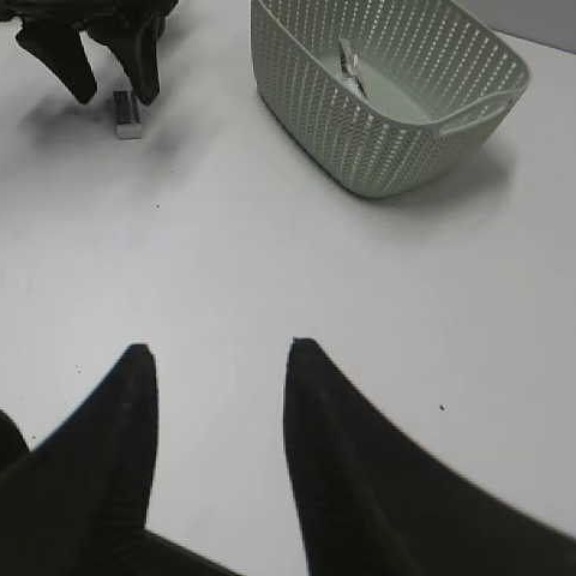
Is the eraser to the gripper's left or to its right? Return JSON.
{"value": "left"}
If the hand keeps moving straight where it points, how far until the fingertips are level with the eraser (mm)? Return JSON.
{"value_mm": 401}
